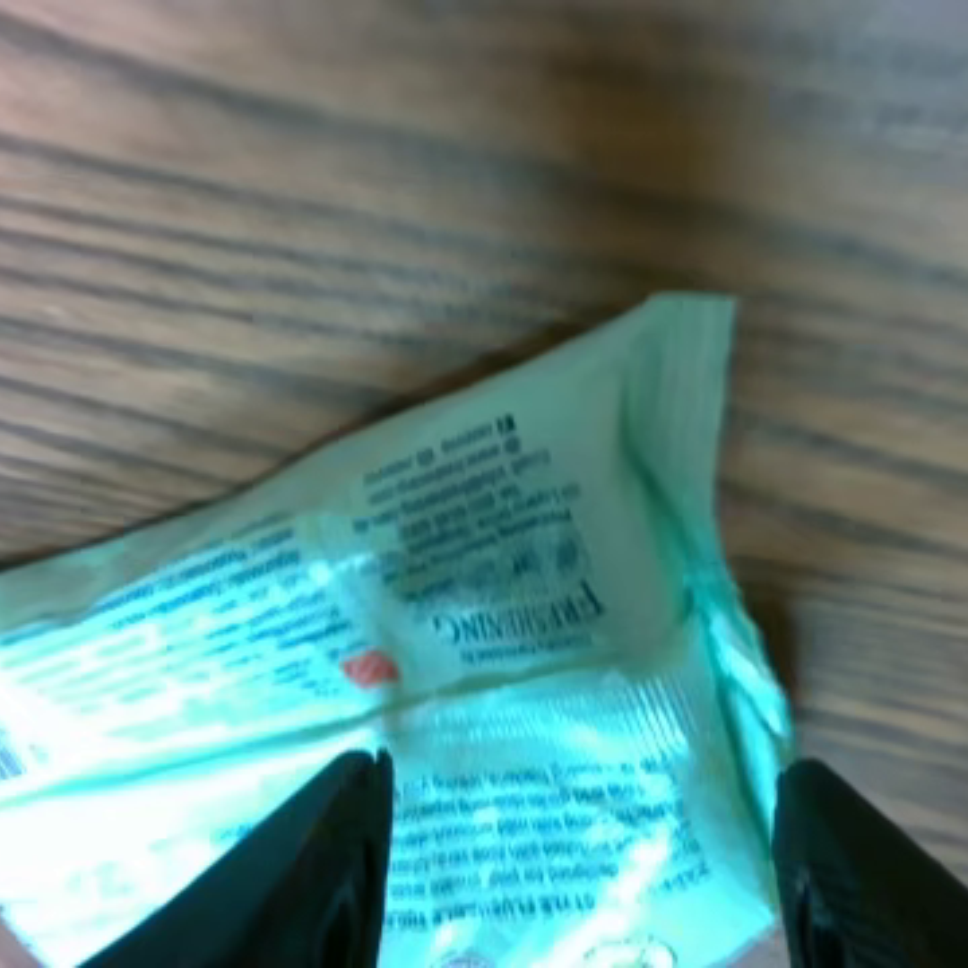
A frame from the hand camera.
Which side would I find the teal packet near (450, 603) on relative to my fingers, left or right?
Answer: Left
